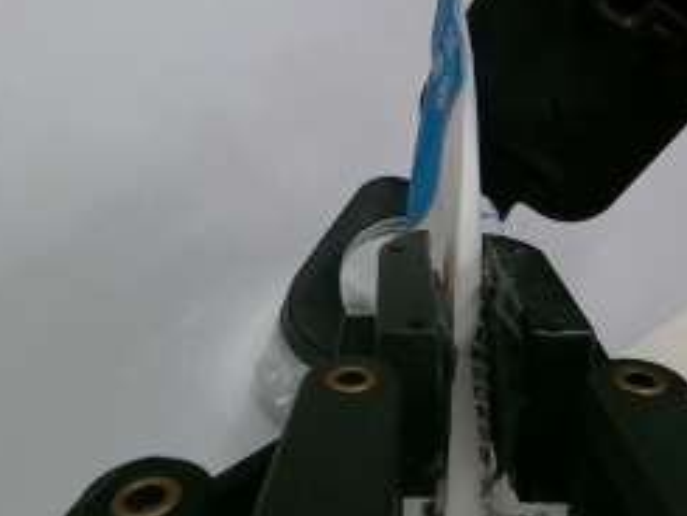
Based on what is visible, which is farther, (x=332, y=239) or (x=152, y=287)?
(x=152, y=287)

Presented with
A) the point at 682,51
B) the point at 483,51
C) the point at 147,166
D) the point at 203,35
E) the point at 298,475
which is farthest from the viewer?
the point at 203,35

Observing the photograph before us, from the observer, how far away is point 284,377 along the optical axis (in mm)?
241

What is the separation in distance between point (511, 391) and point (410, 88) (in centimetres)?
30.4

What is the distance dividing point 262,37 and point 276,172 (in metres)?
0.093

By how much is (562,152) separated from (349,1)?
237 millimetres

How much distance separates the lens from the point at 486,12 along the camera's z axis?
185 mm

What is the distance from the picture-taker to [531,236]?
32.6 centimetres

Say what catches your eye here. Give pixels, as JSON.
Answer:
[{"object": "clear jar", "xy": [287, 363]}]

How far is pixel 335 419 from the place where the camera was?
6.7 cm

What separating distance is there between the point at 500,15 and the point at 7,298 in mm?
203

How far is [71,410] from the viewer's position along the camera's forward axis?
0.225m

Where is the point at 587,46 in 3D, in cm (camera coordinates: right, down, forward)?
(7.2, -6.3, 17.6)

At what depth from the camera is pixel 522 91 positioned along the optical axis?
19.1 centimetres

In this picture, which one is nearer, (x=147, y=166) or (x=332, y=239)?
(x=332, y=239)

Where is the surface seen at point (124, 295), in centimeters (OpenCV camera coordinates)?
(-8.7, 1.5, 25.2)

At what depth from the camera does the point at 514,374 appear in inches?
3.16

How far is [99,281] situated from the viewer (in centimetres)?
25.2
